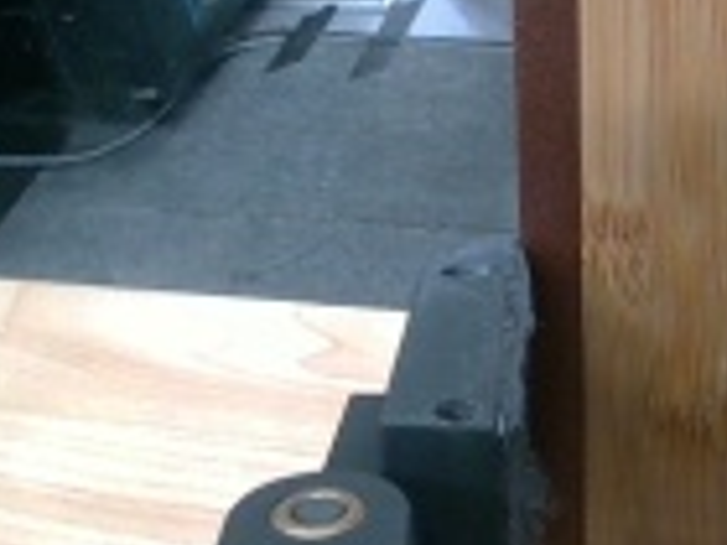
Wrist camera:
- Find the distance between the point at column 267, row 277 and the camera.
A. 2.476 m B. 1.382 m C. 0.772 m D. 0.431 m
- B. 1.382 m
- Say the depth of the point at column 620, row 23.
A. 0.041 m B. 0.084 m
- B. 0.084 m
- camera to the point at column 641, row 256 longer than camera to the point at column 205, row 256?
A. Yes B. No
- B. No
- Please tell me whether the point at column 293, row 116 or the point at column 630, row 106 is farther from the camera.
A. the point at column 293, row 116 B. the point at column 630, row 106
- A. the point at column 293, row 116
